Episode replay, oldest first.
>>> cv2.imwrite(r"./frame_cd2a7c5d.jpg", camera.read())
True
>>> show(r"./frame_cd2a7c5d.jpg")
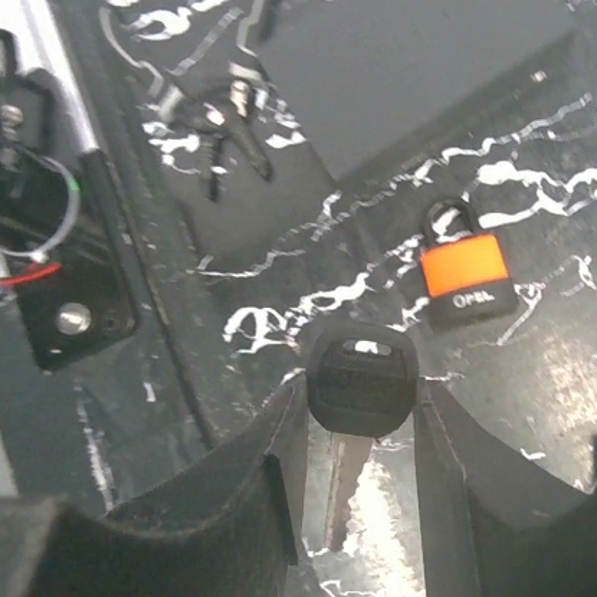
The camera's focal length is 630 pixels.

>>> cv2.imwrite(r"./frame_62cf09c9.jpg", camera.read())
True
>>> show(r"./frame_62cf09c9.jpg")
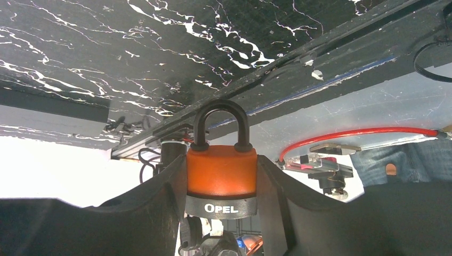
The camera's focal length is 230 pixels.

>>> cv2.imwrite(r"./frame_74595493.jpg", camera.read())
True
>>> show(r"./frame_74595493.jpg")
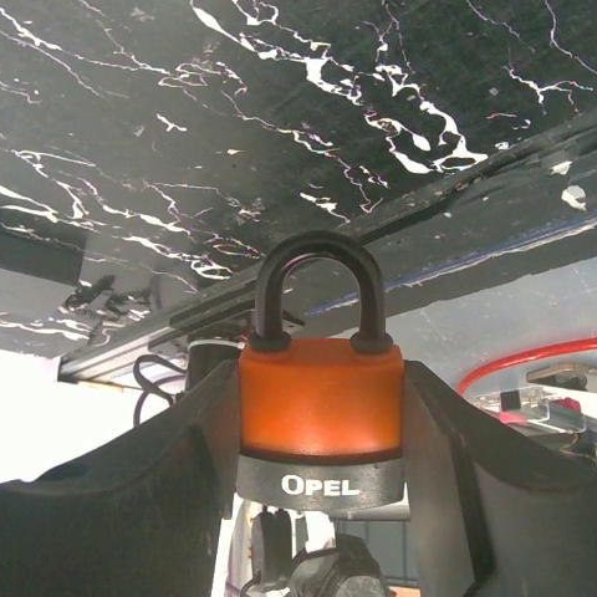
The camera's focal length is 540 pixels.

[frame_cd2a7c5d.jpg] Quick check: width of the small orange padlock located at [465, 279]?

4.3 centimetres.

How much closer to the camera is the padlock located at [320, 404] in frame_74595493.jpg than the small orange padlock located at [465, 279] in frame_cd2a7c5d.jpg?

19.6 centimetres.

